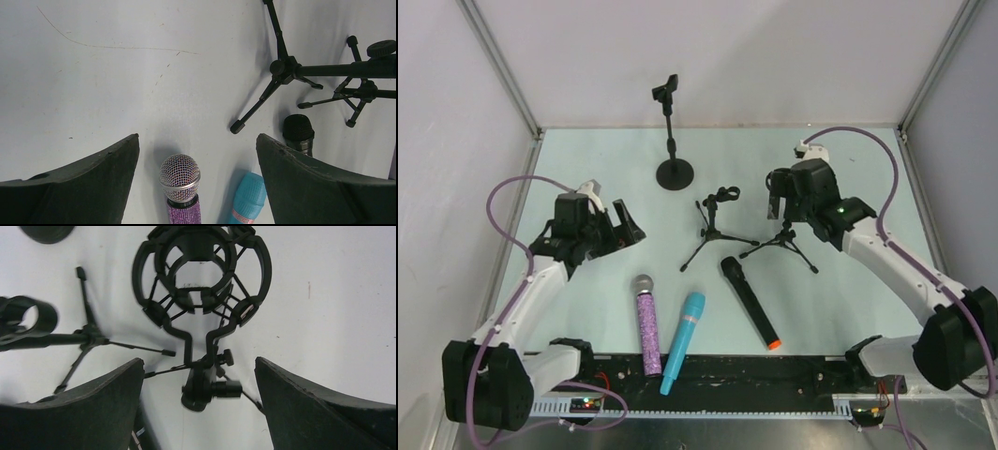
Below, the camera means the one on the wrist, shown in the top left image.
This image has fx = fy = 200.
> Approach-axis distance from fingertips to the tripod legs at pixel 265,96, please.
5.1 in.
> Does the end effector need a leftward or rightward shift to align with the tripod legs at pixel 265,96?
Right.
